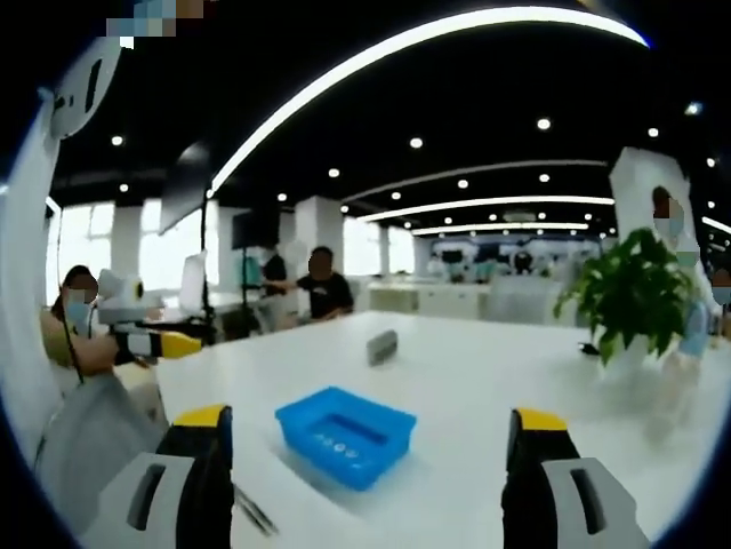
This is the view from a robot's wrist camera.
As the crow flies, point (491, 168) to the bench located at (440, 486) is 3.81 metres.
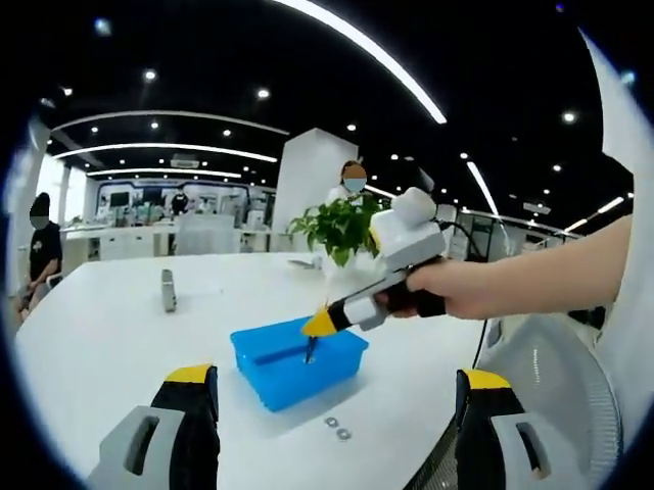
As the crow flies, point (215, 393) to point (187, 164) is 5.60 metres.
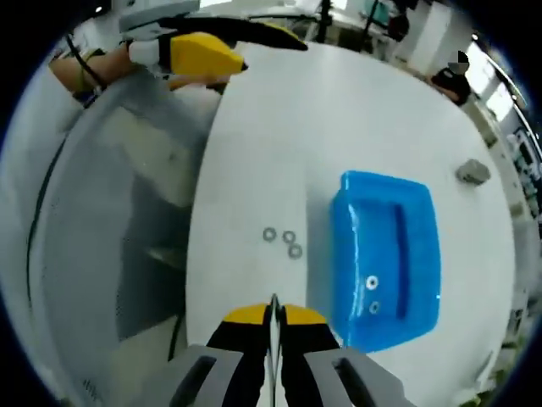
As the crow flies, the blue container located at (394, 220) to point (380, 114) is 0.22 metres.
